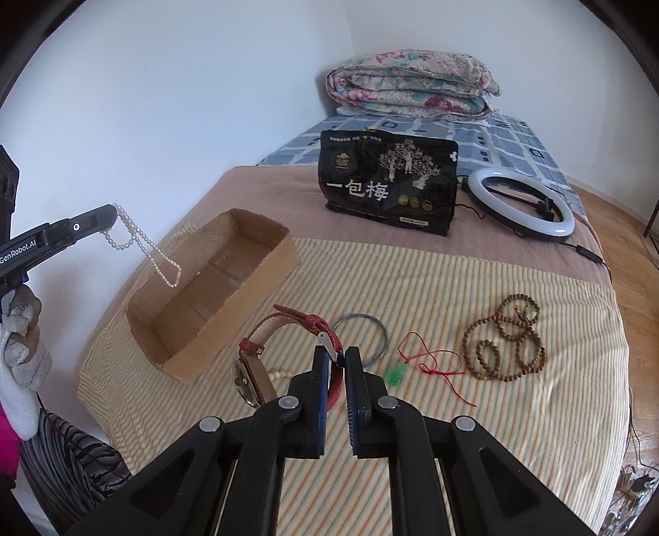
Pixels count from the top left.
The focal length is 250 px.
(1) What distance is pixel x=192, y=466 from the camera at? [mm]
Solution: About 46 millimetres.
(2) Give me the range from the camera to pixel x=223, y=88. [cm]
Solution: The camera is 53.0 centimetres from pixel x=223, y=88.
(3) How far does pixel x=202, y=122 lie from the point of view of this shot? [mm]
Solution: About 529 millimetres.
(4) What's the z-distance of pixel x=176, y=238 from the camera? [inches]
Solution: Estimated at 19.9 inches.
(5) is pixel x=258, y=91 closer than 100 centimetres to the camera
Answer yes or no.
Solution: Yes.
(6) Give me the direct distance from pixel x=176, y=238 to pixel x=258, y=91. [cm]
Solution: roughly 57.9 centimetres
